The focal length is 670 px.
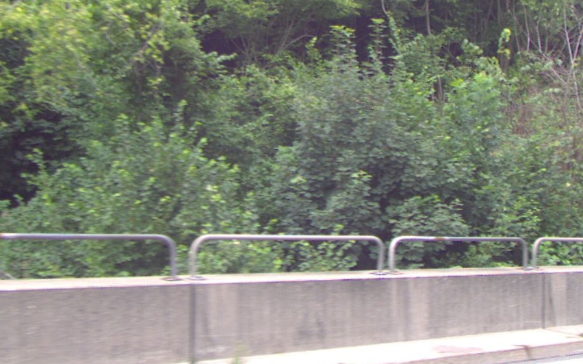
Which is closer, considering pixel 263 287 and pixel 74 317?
pixel 74 317

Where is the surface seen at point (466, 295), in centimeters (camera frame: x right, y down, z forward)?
(203, 129, 810)

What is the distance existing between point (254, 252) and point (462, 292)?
3423 millimetres

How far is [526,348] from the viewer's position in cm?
755

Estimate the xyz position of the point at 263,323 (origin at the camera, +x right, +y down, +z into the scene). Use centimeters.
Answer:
(-28, 131, 642)

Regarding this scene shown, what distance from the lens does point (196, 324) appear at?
6026 mm

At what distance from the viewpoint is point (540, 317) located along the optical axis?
8828 millimetres

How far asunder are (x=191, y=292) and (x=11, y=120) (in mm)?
11848

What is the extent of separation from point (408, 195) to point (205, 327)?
739 centimetres

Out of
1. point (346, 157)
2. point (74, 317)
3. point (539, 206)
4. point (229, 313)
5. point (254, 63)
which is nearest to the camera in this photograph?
point (74, 317)

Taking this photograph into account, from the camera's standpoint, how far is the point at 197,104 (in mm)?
14640

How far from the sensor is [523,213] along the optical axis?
14558mm

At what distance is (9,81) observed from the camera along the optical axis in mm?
16206

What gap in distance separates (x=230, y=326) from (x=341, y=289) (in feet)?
4.37

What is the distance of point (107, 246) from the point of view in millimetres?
9971

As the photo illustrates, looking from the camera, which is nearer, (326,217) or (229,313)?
(229,313)

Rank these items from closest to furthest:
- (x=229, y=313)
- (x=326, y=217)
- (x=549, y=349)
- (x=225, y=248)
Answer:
(x=229, y=313) < (x=549, y=349) < (x=225, y=248) < (x=326, y=217)

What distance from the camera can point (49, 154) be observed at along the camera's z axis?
16679 mm

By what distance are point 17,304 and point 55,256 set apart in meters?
6.02

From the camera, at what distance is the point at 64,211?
11.7 metres

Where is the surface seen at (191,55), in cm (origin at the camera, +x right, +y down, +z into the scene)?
(-199, -238, 1326)

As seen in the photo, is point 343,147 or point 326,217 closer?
point 326,217

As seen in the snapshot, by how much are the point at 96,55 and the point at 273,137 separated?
5406mm
